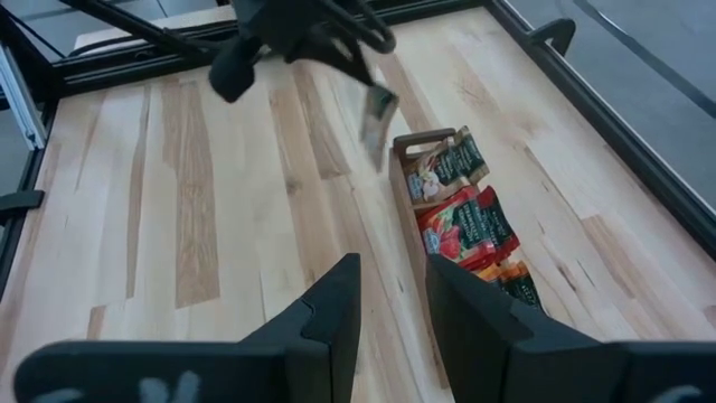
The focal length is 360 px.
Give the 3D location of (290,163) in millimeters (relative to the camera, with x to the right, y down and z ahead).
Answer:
(-89, -52, 465)

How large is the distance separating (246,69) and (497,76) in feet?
1.301

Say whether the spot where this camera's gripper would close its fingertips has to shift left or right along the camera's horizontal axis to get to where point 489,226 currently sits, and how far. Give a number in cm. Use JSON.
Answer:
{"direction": "right", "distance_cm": 10.6}

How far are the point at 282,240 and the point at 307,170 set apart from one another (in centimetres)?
10.0

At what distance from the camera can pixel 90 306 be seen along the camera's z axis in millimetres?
375

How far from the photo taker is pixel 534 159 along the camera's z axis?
1.464ft

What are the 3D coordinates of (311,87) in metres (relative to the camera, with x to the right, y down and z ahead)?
(-0.072, -0.175, 0.544)

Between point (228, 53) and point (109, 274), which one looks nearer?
point (228, 53)

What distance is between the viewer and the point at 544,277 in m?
0.364

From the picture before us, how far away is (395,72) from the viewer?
21.77 inches

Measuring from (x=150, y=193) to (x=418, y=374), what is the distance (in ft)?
1.241

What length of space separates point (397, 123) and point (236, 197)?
23.1cm

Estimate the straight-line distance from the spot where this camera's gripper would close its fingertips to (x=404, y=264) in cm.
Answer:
27.8

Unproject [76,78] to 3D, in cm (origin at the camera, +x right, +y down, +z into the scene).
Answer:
(-44.7, -19.8, 56.8)

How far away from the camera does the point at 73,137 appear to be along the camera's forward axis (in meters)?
0.516

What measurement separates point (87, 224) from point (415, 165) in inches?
15.57

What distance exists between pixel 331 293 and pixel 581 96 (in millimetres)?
527

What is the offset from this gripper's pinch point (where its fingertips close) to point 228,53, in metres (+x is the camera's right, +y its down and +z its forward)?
(-0.110, -0.134, 0.166)

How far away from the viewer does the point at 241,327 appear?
355 millimetres

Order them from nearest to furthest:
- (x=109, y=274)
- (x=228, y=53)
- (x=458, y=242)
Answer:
(x=228, y=53)
(x=458, y=242)
(x=109, y=274)

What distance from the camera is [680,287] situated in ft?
1.149

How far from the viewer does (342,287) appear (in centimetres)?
8.2

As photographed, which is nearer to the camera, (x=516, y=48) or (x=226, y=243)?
(x=226, y=243)

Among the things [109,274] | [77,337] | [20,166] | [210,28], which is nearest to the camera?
[77,337]

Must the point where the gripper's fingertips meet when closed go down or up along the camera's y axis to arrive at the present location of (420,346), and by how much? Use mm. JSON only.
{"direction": "down", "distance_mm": 113}

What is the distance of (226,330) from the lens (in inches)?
13.94
